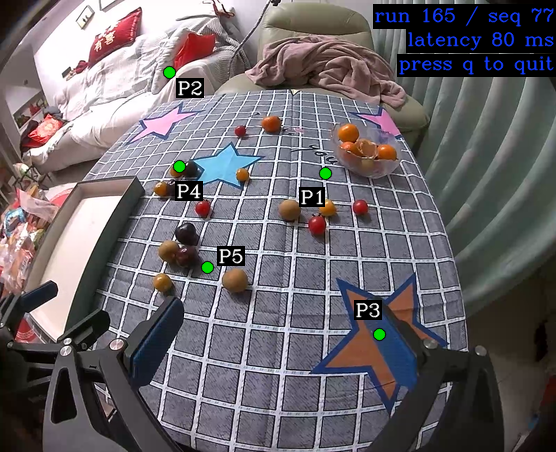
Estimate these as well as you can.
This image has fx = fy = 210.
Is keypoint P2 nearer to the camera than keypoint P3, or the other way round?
keypoint P3
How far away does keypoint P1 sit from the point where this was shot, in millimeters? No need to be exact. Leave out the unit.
323
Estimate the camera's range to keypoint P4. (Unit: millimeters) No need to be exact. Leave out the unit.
326
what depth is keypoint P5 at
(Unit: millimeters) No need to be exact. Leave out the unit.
240
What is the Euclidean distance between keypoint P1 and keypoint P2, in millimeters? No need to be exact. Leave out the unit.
1216
